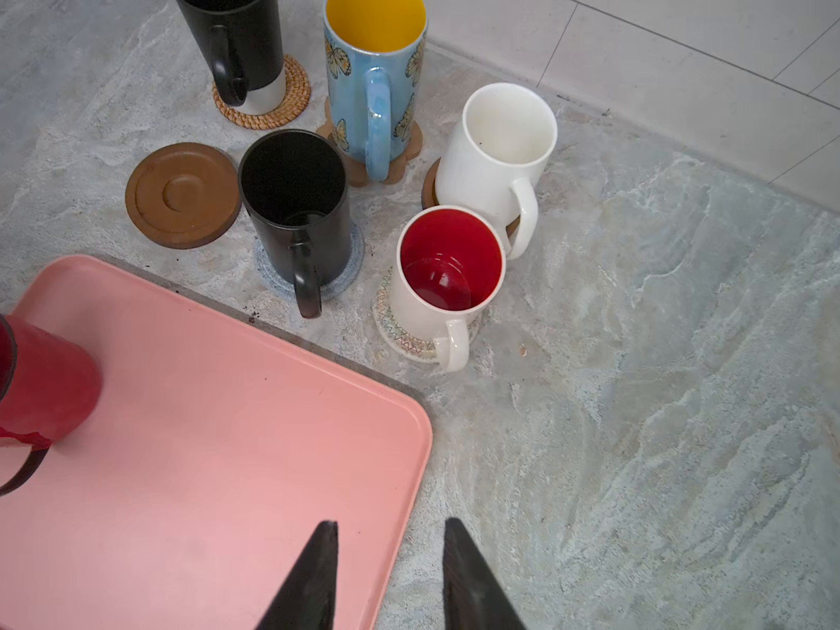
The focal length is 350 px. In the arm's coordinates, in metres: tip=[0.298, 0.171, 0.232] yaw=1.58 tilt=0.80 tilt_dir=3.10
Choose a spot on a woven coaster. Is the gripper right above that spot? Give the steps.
Woven coaster: at (283, 114)
Going straight down, the gripper lands at: (365, 492)
Offset right in the picture ≈ -0.098 m
Offset up in the picture ≈ 0.367 m
Picture right, in the arm's axes = (cos(yaw), sin(yaw)) = (cos(1.58), sin(1.58)) = (-0.009, 1.000)
Picture up, in the arm's axes = (-sin(yaw), cos(yaw)) = (-1.000, -0.009)
Move = offset right · picture right + offset up · picture up = -0.098 · (-0.009, 1.000) + 0.367 · (-1.000, -0.009) = (-0.366, -0.101) m
Goal = tip + move = (0.298, 0.171) + (-0.366, -0.101) = (-0.068, 0.070) m
Length of the move = √((-0.366)² + (-0.101)²) = 0.380 m
Lined up (within 0.02 m)? 0.380 ≥ 0.02, so no
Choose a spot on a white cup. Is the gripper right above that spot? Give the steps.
White cup: at (503, 138)
Going straight down, the gripper lands at: (365, 492)
Offset right in the picture ≈ 0.129 m
Offset up in the picture ≈ 0.300 m
Picture right, in the arm's axes = (cos(yaw), sin(yaw)) = (cos(1.58), sin(1.58)) = (-0.009, 1.000)
Picture up, in the arm's axes = (-sin(yaw), cos(yaw)) = (-1.000, -0.009)
Move = offset right · picture right + offset up · picture up = 0.129 · (-0.009, 1.000) + 0.300 · (-1.000, -0.009) = (-0.301, 0.126) m
Goal = tip + move = (0.298, 0.171) + (-0.301, 0.126) = (-0.003, 0.297) m
Length of the move = √((-0.301)² + 0.126²) = 0.326 m
Lined up (within 0.02 m)? 0.326 ≥ 0.02, so no
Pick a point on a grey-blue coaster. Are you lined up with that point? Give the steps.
Grey-blue coaster: at (276, 283)
Going straight down, the gripper lands at: (365, 492)
Offset right in the picture ≈ -0.088 m
Offset up in the picture ≈ 0.175 m
Picture right, in the arm's axes = (cos(yaw), sin(yaw)) = (cos(1.58), sin(1.58)) = (-0.009, 1.000)
Picture up, in the arm's axes = (-sin(yaw), cos(yaw)) = (-1.000, -0.009)
Move = offset right · picture right + offset up · picture up = -0.088 · (-0.009, 1.000) + 0.175 · (-1.000, -0.009) = (-0.174, -0.090) m
Goal = tip + move = (0.298, 0.171) + (-0.174, -0.090) = (0.124, 0.081) m
Length of the move = √((-0.174)² + (-0.090)²) = 0.196 m
Lined up (within 0.02 m)? 0.196 ≥ 0.02, so no
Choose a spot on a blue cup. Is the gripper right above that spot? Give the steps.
Blue cup: at (377, 90)
Going straight down, the gripper lands at: (365, 492)
Offset right in the picture ≈ 0.004 m
Offset up in the picture ≈ 0.278 m
Picture right, in the arm's axes = (cos(yaw), sin(yaw)) = (cos(1.58), sin(1.58)) = (-0.009, 1.000)
Picture up, in the arm's axes = (-sin(yaw), cos(yaw)) = (-1.000, -0.009)
Move = offset right · picture right + offset up · picture up = 0.004 · (-0.009, 1.000) + 0.278 · (-1.000, -0.009) = (-0.278, 0.001) m
Goal = tip + move = (0.298, 0.171) + (-0.278, 0.001) = (0.020, 0.172) m
Length of the move = √((-0.278)² + 0.001²) = 0.278 m
Lined up (within 0.02 m)? 0.278 ≥ 0.02, so no
